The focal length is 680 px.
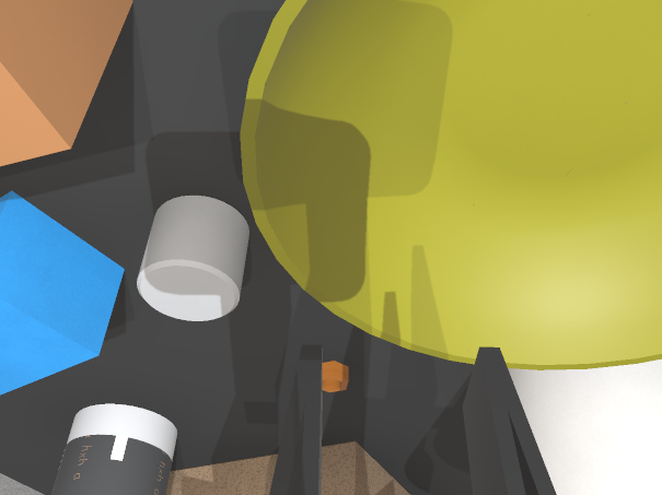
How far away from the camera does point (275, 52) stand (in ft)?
0.40

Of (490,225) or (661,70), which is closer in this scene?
(661,70)

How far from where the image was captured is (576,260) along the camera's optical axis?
0.653ft

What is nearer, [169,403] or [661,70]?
[661,70]

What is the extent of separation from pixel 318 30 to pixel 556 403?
0.14 metres

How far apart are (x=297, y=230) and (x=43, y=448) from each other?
0.858 feet

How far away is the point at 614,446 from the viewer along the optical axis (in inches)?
7.51

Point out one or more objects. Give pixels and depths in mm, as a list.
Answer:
- cup (604, 432): 195 mm
- cylinder (194, 259): 187 mm
- bowl (474, 164): 185 mm
- nut (335, 376): 271 mm

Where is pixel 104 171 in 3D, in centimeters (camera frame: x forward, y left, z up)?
(19.8, 6.6, 2.2)

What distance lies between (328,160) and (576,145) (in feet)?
0.22

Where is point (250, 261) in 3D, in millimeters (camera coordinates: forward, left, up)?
(228, 27, -5)

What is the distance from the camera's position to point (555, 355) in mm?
199

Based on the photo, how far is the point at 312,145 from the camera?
0.16m

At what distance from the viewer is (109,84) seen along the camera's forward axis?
0.571ft

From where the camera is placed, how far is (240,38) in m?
0.16

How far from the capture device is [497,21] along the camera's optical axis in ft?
0.50

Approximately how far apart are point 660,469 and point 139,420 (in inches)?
8.59

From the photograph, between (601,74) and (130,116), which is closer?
(601,74)
